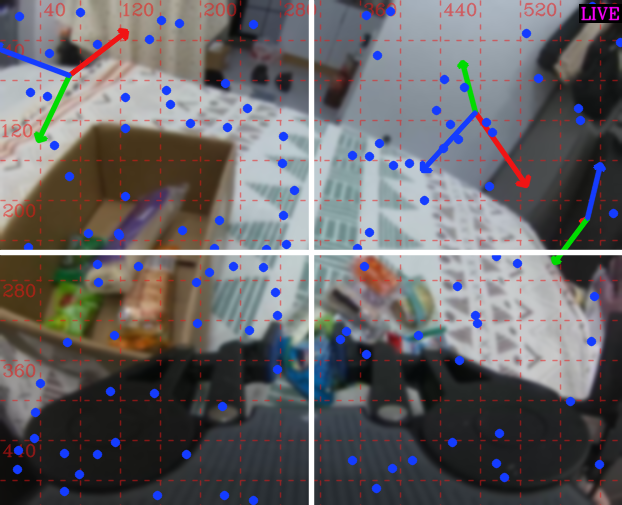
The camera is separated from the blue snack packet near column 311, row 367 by 12.6 cm.
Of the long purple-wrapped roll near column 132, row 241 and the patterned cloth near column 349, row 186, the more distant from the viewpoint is the patterned cloth.
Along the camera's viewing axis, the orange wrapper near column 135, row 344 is 16.7 cm out.
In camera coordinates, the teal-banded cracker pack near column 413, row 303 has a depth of 29.0 cm.
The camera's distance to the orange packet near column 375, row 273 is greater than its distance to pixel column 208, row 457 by 24.7 cm.
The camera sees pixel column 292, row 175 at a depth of 39.7 cm.
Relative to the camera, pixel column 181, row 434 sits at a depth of 4.9 cm.
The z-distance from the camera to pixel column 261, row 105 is 51.5 cm.
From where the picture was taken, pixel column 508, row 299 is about 36.2 cm away.
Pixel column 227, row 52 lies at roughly 155.7 cm from the camera.
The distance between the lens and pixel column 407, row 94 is 120.1 cm.
